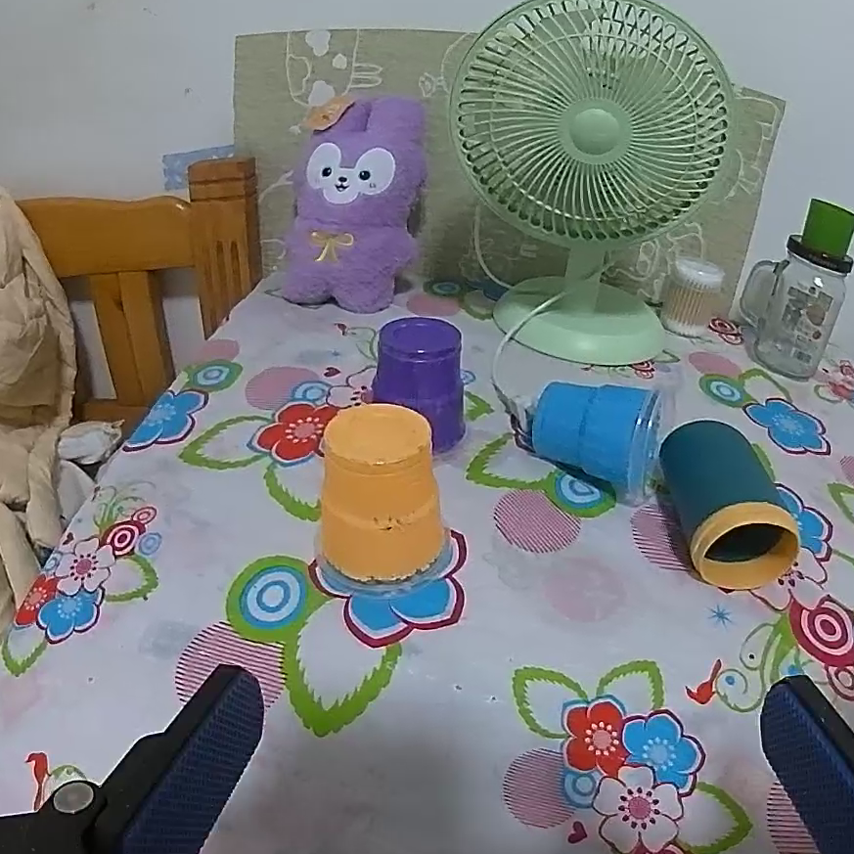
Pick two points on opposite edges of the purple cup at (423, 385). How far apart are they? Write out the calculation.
True span ≈ 5.8 cm
Edge pixels: (372, 385), (462, 385)
Apparent span = 462 - 372 = 90 px
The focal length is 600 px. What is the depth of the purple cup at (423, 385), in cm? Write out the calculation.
Depth = focal length * true span / apparent span = 600 * 5.8 / 90 = 38.7 cm
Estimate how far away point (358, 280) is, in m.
0.543
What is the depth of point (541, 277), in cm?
65.7
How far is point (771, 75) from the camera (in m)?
0.487
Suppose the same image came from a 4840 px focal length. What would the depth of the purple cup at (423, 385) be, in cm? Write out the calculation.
Depth = focal length * true span / apparent span = 4840 * 5.8 / 90 = 311.9 cm
